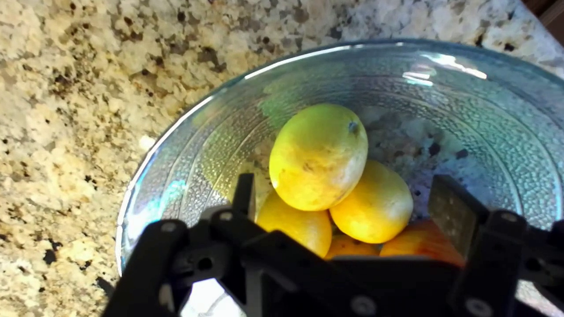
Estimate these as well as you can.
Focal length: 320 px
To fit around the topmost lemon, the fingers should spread 0.054m.
